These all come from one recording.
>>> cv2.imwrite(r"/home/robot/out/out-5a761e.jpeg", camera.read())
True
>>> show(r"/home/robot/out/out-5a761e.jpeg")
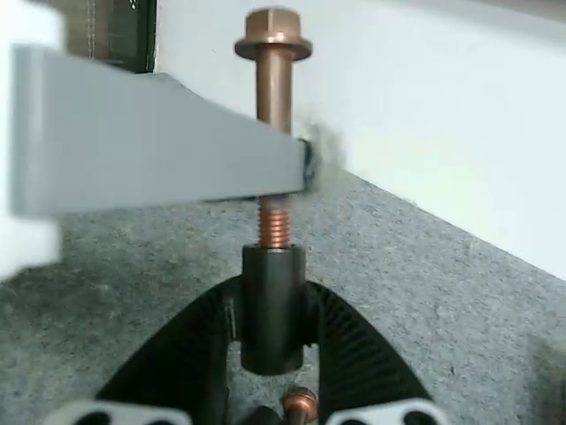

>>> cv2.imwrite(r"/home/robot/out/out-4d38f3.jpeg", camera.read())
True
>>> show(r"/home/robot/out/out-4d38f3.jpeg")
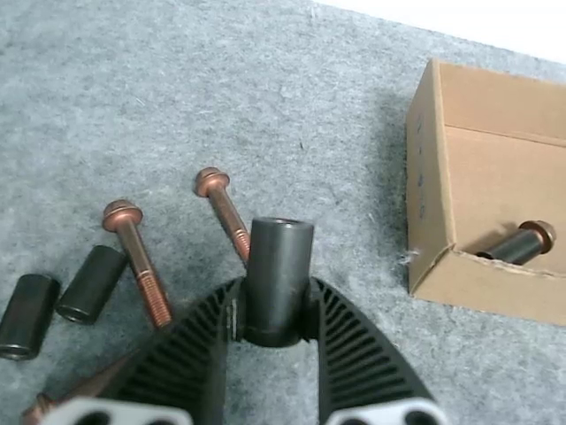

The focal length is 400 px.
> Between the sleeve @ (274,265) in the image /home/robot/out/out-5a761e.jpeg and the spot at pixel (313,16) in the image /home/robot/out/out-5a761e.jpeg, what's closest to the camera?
The sleeve @ (274,265) in the image /home/robot/out/out-5a761e.jpeg.
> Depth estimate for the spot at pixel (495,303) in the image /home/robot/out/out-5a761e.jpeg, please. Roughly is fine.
About 14 in.
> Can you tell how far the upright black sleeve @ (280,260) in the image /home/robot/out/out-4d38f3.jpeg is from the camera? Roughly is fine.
About 5 in.
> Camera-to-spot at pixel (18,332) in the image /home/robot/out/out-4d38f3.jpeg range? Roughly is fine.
About 7 in.
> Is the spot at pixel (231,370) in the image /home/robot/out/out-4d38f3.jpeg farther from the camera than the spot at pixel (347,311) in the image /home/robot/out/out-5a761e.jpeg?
Yes.
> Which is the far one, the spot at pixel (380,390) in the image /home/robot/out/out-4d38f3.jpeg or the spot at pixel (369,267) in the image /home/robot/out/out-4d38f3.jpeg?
The spot at pixel (369,267) in the image /home/robot/out/out-4d38f3.jpeg.
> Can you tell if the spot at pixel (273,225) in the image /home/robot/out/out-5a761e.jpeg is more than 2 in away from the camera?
Yes.
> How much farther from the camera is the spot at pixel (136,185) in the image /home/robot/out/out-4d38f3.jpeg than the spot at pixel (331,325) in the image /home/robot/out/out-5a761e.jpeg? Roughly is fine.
5 in.
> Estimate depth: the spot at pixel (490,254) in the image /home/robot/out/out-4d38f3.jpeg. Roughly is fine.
About 9 in.
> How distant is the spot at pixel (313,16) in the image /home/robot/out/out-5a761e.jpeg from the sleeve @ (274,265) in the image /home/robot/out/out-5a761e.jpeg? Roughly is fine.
About 18 in.
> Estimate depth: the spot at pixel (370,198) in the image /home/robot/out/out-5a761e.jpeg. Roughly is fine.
About 19 in.
